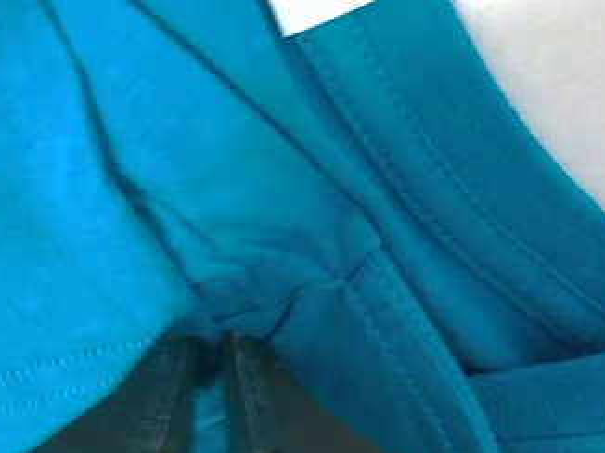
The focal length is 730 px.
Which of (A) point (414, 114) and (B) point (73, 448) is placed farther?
(A) point (414, 114)

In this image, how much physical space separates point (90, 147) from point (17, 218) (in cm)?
2.1

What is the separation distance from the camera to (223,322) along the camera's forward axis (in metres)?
0.14

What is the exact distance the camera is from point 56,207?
0.13m

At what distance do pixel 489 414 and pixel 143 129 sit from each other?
81 mm

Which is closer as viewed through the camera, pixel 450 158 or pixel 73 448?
pixel 73 448

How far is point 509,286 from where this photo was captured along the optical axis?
0.13 meters

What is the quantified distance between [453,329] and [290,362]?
30 mm

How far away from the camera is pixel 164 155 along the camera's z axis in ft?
0.41

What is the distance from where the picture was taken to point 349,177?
0.12 metres

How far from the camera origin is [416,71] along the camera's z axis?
11.9cm

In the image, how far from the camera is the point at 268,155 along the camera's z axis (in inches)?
4.88

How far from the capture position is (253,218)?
129 mm

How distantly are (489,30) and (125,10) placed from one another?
2.23 inches

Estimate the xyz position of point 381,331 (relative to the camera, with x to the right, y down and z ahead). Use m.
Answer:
(0.013, 0.018, 0.129)

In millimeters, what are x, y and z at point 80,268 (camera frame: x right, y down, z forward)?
(-42, 8, 135)

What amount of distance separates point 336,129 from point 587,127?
0.04m

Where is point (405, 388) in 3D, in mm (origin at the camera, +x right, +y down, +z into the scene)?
(18, 28, 130)

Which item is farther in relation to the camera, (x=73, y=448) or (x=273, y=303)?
(x=273, y=303)

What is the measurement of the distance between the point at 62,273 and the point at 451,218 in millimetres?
72

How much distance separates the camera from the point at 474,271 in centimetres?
13.3
